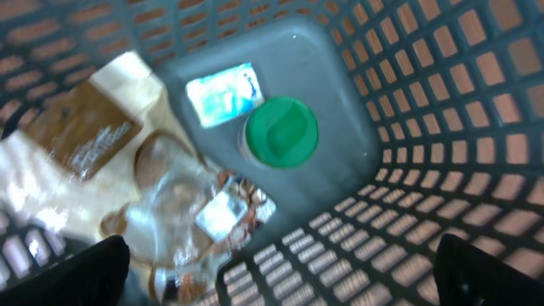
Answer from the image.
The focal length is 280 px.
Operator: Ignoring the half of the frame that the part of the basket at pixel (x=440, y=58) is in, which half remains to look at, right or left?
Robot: left
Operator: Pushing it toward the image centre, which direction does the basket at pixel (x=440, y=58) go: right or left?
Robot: left
